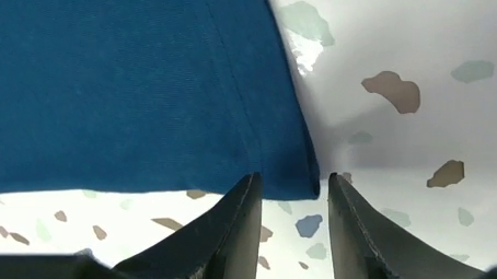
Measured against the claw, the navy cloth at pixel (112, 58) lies left.
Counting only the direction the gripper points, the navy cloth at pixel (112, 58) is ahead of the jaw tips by 0.04 m.
